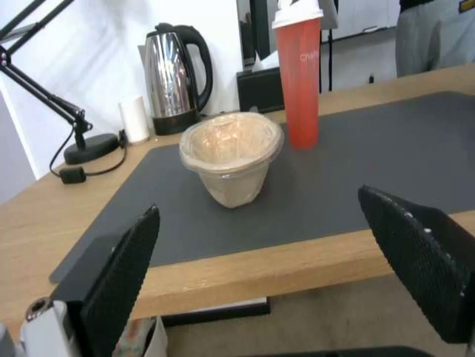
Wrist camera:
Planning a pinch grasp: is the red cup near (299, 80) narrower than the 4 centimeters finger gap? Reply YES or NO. NO
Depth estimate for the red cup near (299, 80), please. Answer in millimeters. Approximately 431 millimeters.
